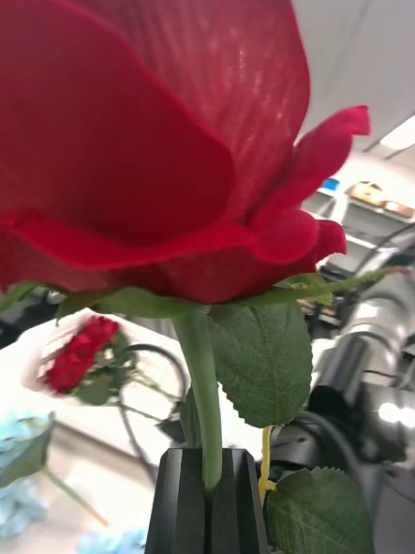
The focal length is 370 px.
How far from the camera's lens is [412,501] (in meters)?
2.081

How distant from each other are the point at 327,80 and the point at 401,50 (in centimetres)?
84.2

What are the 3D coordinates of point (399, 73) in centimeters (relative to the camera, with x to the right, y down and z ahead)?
(161.9, -172.0, 304.7)

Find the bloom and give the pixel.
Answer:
(147, 135)

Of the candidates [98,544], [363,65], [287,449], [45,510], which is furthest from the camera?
[363,65]

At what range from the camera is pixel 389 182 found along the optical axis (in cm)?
448.8

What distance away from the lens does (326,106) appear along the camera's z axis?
405.8 centimetres

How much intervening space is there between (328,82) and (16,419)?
4000 mm

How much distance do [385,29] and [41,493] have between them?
3318mm

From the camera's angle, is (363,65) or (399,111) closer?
(363,65)

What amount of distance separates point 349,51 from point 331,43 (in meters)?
0.168

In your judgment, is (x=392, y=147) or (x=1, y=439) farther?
(x=392, y=147)

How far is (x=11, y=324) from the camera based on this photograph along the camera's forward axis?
203.7 cm

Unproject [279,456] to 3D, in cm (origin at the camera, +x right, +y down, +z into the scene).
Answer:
(5.0, 12.5, 25.5)

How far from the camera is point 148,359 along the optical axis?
32.00 inches

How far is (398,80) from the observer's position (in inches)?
123.55

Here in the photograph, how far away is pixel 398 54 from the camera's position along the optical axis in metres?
2.818

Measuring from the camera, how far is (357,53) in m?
2.973
